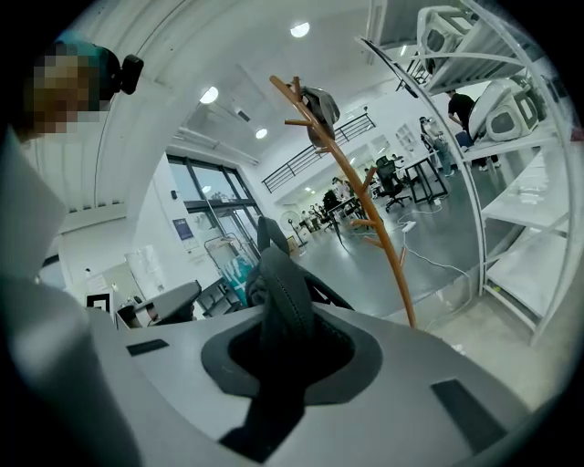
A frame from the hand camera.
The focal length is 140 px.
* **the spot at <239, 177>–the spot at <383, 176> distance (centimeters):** 543.5
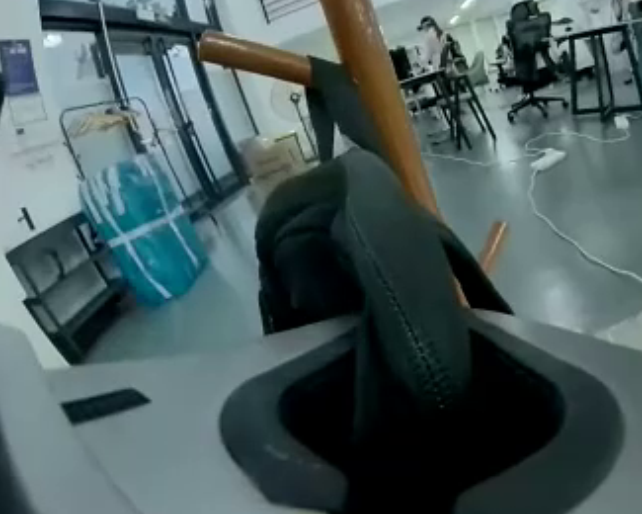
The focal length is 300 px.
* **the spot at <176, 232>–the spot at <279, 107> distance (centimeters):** 335.1
